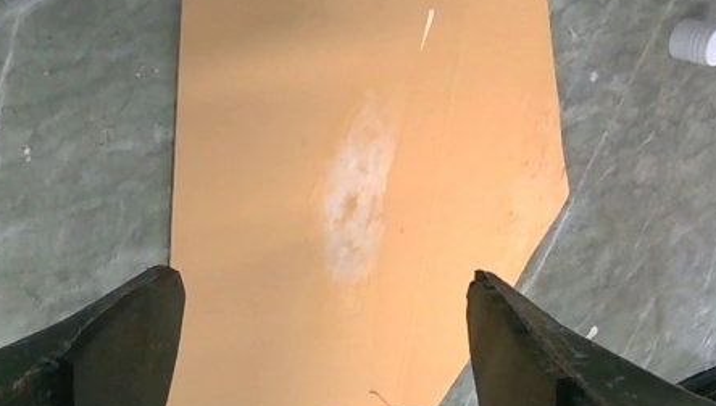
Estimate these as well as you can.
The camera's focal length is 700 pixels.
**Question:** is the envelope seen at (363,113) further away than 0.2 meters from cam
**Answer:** Yes.

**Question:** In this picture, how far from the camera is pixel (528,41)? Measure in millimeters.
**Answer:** Depth: 277 millimeters.

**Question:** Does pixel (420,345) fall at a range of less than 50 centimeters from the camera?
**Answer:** Yes.

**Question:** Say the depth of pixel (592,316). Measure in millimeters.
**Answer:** Approximately 401 millimeters.

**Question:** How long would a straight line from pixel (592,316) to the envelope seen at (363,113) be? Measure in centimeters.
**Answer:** My estimate is 22.3 centimeters.

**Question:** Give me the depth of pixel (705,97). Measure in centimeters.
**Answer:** I'd estimate 38.1 centimeters.

